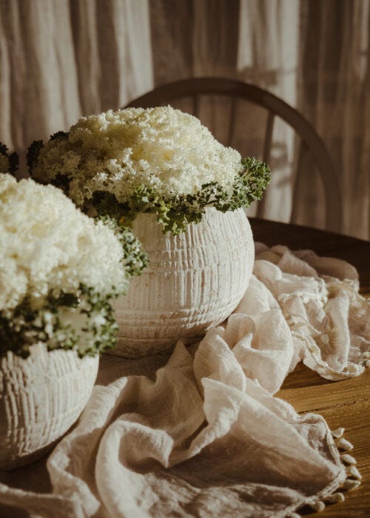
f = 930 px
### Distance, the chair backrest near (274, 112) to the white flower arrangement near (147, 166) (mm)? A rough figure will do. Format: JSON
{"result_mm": 825}

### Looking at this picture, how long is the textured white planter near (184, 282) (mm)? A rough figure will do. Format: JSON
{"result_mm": 196}

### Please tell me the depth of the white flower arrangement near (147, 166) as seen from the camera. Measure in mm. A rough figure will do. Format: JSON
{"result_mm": 929}

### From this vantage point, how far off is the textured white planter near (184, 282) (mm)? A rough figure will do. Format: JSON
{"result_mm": 959}

